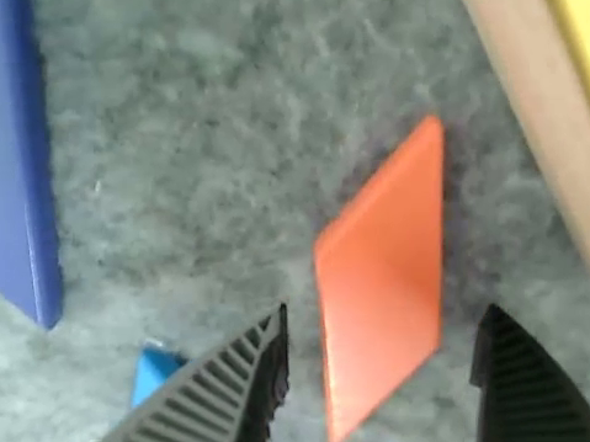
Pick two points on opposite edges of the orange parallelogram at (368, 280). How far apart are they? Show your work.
Real size ≈ 2.6 cm
Edge pixels: (316, 280), (439, 282)
Size in pixels = √((439 − 316)² + (282 − 280)²) = 123 px
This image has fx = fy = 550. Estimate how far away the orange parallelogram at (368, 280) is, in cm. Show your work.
Depth = focal length × real size ÷ size in pixels = 550 × 2.6 ÷ 123 = 11.6 cm
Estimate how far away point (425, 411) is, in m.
0.138
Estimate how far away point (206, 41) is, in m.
0.104
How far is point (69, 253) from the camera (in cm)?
12.0
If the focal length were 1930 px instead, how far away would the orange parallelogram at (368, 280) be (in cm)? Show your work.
Depth = focal length × real size ÷ size in pixels = 1930 × 2.6 ÷ 123 = 40.8 cm
